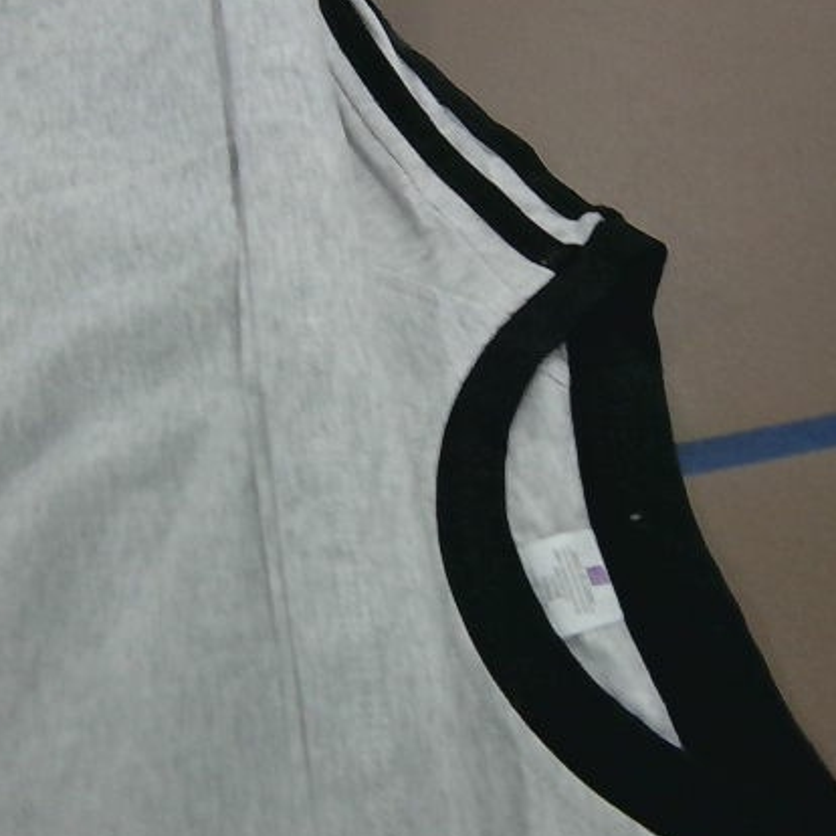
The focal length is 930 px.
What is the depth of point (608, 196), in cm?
30.9
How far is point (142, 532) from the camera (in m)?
0.257
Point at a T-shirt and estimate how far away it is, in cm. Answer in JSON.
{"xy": [253, 526], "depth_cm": 25.7}
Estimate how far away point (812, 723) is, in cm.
23.0
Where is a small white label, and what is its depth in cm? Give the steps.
Position in the image: (566, 572)
Opposite edges: (555, 536), (586, 630)
Span in the image = sqrt((586 - 555)^2 + (630 - 536)^2) = 99 px
True span: about 2.6 cm
Distance from the camera = focal length * true span / span in the image = 930 * 2.6 / 99 = 24.4 cm
